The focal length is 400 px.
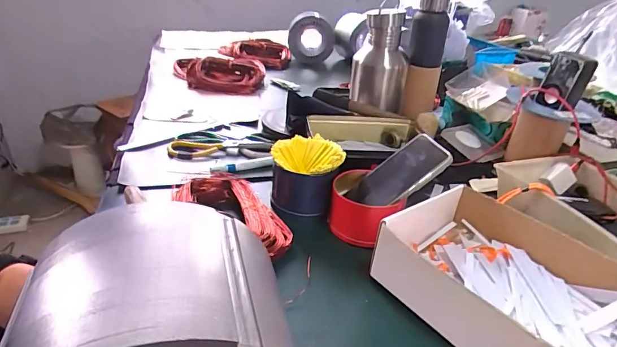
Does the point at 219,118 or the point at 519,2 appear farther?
the point at 519,2

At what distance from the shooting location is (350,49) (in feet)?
4.95

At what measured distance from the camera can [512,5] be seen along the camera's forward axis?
8.078 feet

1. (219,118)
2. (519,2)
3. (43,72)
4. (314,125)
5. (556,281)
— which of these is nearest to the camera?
(556,281)

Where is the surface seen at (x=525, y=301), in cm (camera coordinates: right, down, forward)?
(23.8, 14.1, 43.6)

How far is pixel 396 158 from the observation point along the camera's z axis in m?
0.59

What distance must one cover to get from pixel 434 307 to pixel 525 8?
8.601 ft

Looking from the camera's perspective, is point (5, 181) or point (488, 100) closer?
point (488, 100)

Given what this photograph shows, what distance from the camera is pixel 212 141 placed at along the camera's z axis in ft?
2.54

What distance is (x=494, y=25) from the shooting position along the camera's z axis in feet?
8.05

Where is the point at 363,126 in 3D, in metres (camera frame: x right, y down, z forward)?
(0.110, -0.095, 0.798)

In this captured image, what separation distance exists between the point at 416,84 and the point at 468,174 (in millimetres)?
331

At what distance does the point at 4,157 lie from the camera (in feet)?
6.61

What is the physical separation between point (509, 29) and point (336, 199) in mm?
2471

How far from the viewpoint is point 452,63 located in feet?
3.58

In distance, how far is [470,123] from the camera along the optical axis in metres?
0.84

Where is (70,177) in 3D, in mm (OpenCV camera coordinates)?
(-1223, 22, 2033)

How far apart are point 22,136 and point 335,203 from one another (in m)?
2.08

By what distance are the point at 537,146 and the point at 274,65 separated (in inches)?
35.67

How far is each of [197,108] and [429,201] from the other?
30.25 inches

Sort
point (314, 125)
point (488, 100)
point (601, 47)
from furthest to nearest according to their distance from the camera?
point (601, 47), point (488, 100), point (314, 125)

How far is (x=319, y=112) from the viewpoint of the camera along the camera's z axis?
0.79 metres
